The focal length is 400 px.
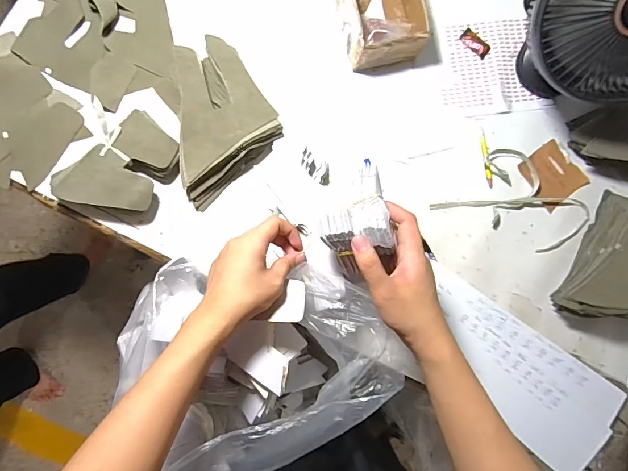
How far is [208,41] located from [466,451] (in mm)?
577

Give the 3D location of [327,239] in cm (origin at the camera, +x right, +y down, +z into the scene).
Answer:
(1.2, 0.5, 41.0)

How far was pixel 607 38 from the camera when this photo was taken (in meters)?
0.465

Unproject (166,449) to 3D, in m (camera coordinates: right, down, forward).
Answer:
(-0.131, 0.189, 0.337)

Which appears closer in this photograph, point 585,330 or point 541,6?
point 541,6

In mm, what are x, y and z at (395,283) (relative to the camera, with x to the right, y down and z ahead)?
(78, 48, 386)

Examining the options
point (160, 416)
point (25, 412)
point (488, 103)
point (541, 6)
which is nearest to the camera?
point (160, 416)

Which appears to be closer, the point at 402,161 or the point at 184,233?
the point at 184,233

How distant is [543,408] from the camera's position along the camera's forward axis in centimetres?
54.1

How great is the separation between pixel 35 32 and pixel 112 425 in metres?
0.545

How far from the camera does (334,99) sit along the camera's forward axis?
60.1cm

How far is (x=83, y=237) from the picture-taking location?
1.296 m

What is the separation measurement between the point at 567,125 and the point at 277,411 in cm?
60.8

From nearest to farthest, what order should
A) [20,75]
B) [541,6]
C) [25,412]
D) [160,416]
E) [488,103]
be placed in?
[160,416] → [541,6] → [20,75] → [488,103] → [25,412]

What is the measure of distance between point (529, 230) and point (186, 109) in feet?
1.687

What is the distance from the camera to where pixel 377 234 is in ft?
1.276

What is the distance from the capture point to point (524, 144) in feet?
1.999

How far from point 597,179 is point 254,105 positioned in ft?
1.683

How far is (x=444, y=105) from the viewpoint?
0.617 metres

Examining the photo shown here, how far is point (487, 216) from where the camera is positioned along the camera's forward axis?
1.921ft

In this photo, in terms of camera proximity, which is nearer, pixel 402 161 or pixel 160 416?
pixel 160 416

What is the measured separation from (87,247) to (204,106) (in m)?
1.012

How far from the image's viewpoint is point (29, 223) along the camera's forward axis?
1388 millimetres
